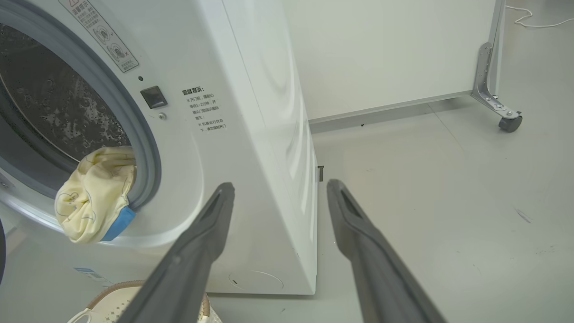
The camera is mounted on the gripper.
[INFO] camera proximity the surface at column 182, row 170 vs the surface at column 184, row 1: the surface at column 184, row 1
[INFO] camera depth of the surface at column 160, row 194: 34.7 cm
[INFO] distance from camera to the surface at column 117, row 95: 24.3 cm
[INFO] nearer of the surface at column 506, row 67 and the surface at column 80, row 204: the surface at column 80, row 204
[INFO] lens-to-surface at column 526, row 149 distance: 63.0 cm
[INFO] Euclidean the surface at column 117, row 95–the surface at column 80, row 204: 22.3 cm
